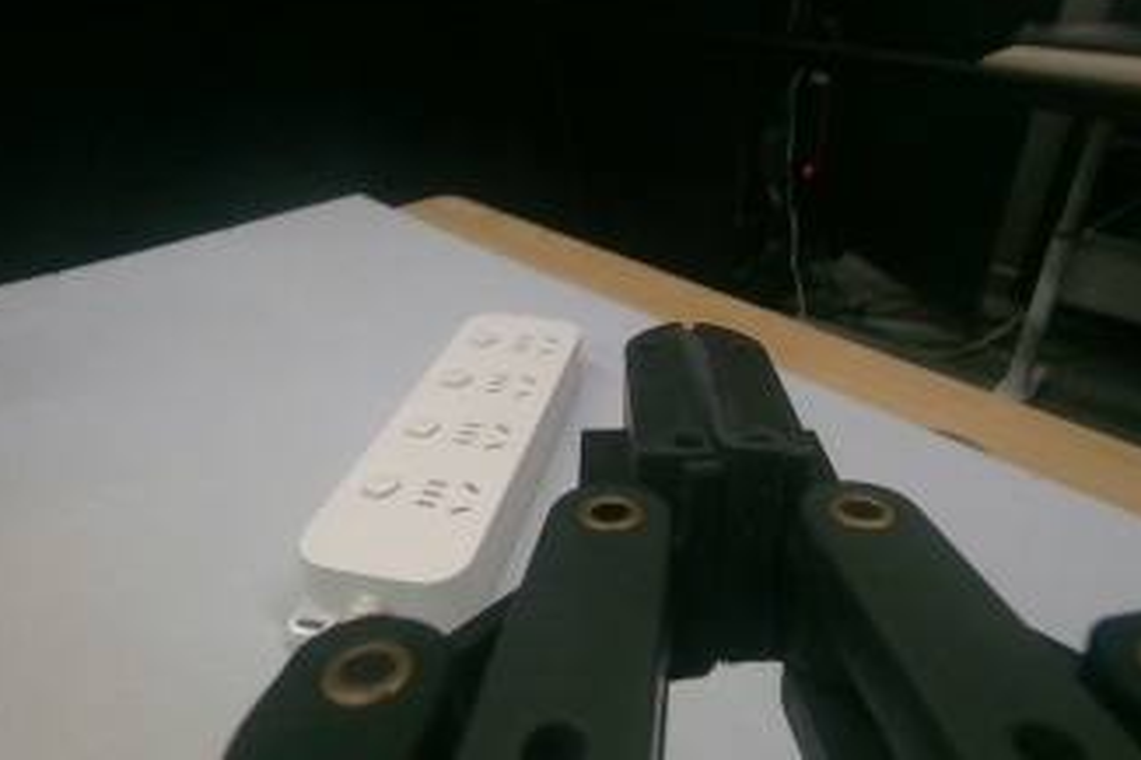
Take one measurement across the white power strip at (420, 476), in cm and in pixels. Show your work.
Physical span ≈ 7.5 cm
Edge pixels: (364, 453), (519, 517)
Span in pixels = √((519 − 364)² + (517 − 453)²) = 168 px
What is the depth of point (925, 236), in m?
1.96
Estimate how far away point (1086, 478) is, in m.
0.41
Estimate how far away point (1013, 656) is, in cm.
5.2
